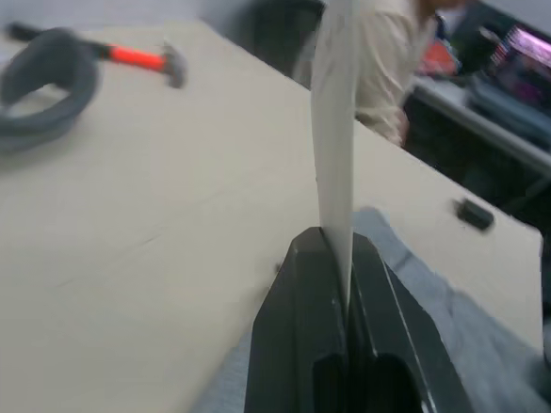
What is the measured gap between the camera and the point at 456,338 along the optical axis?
322 millimetres

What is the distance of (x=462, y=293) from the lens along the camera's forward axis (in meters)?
0.403

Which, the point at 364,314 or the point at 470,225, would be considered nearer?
the point at 364,314

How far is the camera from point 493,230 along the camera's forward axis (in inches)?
22.05

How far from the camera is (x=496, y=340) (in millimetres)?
359

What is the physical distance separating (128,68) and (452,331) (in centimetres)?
48.3

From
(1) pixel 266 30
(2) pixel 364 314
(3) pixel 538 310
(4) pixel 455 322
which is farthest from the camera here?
(1) pixel 266 30

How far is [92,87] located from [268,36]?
0.597 meters

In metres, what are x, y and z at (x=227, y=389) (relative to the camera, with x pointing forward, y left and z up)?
(0.216, 0.028, -0.108)

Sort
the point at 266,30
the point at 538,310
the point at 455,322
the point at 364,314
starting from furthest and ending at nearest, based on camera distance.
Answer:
the point at 266,30 > the point at 538,310 > the point at 455,322 > the point at 364,314

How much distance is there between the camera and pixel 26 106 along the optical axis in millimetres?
365

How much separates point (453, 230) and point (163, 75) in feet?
1.482

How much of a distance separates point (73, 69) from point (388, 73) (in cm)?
71.5

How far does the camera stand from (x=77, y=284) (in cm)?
26.1

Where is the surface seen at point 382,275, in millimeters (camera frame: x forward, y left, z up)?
(70, -20, -13)

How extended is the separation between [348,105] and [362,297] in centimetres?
3.5

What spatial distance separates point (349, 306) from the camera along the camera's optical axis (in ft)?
0.214

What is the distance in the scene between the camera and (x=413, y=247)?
1.429ft

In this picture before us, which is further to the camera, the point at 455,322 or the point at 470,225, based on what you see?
the point at 470,225

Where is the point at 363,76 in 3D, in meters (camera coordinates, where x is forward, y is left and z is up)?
(0.884, -0.209, 0.310)

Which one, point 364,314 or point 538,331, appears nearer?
point 364,314

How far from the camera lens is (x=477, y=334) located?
34.4 centimetres

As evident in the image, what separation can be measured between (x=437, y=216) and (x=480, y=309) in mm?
156
